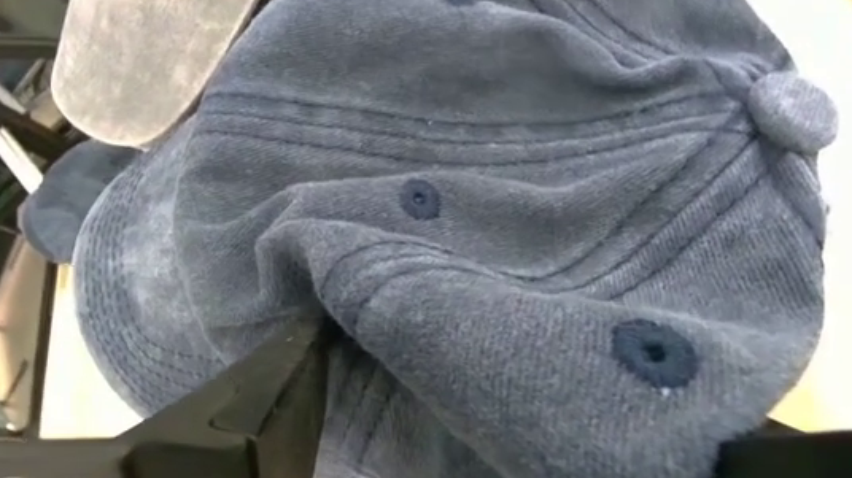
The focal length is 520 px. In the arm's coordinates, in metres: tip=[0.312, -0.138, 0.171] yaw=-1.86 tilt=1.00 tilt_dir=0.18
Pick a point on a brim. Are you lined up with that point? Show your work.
Brim: at (156, 13)
Going straight down, the gripper lands at: (428, 329)
Gap right in the picture ≈ -0.091 m
Gap up in the picture ≈ 0.130 m
Picture right, in the arm's axes = (cos(yaw), sin(yaw)) = (cos(-1.86), sin(-1.86)) = (-0.285, -0.958)
Picture up, in the arm's axes = (-sin(yaw), cos(yaw)) = (0.958, -0.285)
Move = gap right · picture right + gap up · picture up = -0.091 · (-0.285, -0.958) + 0.130 · (0.958, -0.285) = (0.150, 0.050) m
Target = tip + move = (0.312, -0.138) + (0.150, 0.050) = (0.462, -0.088) m
Distance to move = √(0.150² + 0.050²) = 0.158 m
Lined up (within 0.02 m)? 0.158 ≥ 0.02, so no
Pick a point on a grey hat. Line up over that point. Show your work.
Grey hat: at (485, 165)
Going straight down, the gripper lands at: (428, 329)
Gap right in the picture ≈ 0.016 m
Gap up in the picture ≈ 0.037 m
Picture right, in the arm's axes = (cos(yaw), sin(yaw)) = (cos(-1.86), sin(-1.86)) = (-0.285, -0.958)
Picture up, in the arm's axes = (-sin(yaw), cos(yaw)) = (0.958, -0.285)
Move = gap right · picture right + gap up · picture up = 0.016 · (-0.285, -0.958) + 0.037 · (0.958, -0.285) = (0.031, -0.026) m
Target = tip + move = (0.312, -0.138) + (0.031, -0.026) = (0.343, -0.164) m
Distance to move = √(0.031² + (-0.026)²) = 0.040 m
Already lined up (within 0.02 m)? 0.040 ≥ 0.02, so no
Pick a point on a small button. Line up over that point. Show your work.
Small button: at (792, 110)
Going straight down, the gripper lands at: (428, 329)
Gap right in the picture ≈ 0.076 m
Gap up in the picture ≈ 0.040 m
Picture right, in the arm's axes = (cos(yaw), sin(yaw)) = (cos(-1.86), sin(-1.86)) = (-0.285, -0.958)
Picture up, in the arm's axes = (-sin(yaw), cos(yaw)) = (0.958, -0.285)
Move = gap right · picture right + gap up · picture up = 0.076 · (-0.285, -0.958) + 0.040 · (0.958, -0.285) = (0.017, -0.084) m
Target = tip + move = (0.312, -0.138) + (0.017, -0.084) = (0.329, -0.222) m
Distance to move = √(0.017² + (-0.084)²) = 0.086 m
Already lined up (within 0.02 m)? 0.086 ≥ 0.02, so no
